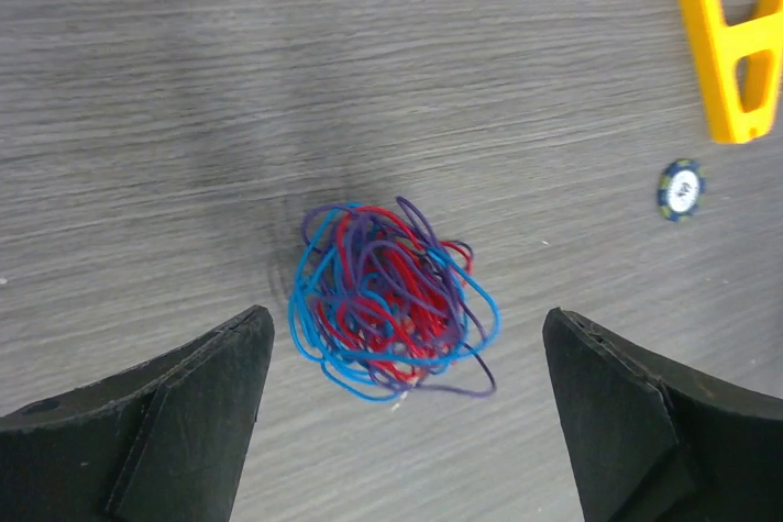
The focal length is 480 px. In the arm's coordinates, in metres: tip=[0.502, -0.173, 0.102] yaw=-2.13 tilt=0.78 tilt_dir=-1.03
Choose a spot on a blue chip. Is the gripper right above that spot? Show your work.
Blue chip: pixel (682, 189)
Where the gripper would land: (378, 292)
Offset right in the image: about 0.220 m
Offset up in the image: about 0.033 m
Image right, in the arm's axes = (cos(yaw), sin(yaw)) = (cos(-2.13), sin(-2.13)) = (-0.531, -0.848)
Image up, in the arm's axes = (-sin(yaw), cos(yaw)) = (0.848, -0.531)
Move = offset right * image right + offset up * image up = 0.220 * (-0.531, -0.848) + 0.033 * (0.848, -0.531) = (-0.089, -0.204) m
Goal = tip + move = (0.502, -0.173) + (-0.089, -0.204) = (0.413, -0.377) m
Distance to move = sqrt((-0.089)^2 + (-0.204)^2) = 0.223 m
Lined up (within 0.02 m)? 0.223 >= 0.02, so no
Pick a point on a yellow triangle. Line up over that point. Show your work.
Yellow triangle: pixel (752, 41)
Where the gripper would land: (378, 292)
Offset right in the image: about 0.245 m
Offset up in the image: about 0.121 m
Image right, in the arm's axes = (cos(yaw), sin(yaw)) = (cos(-2.13), sin(-2.13)) = (-0.531, -0.848)
Image up, in the arm's axes = (-sin(yaw), cos(yaw)) = (0.848, -0.531)
Move = offset right * image right + offset up * image up = 0.245 * (-0.531, -0.848) + 0.121 * (0.848, -0.531) = (-0.027, -0.272) m
Goal = tip + move = (0.502, -0.173) + (-0.027, -0.272) = (0.475, -0.445) m
Distance to move = sqrt((-0.027)^2 + (-0.272)^2) = 0.273 m
Lined up to begin with (within 0.02 m)? 0.273 >= 0.02, so no
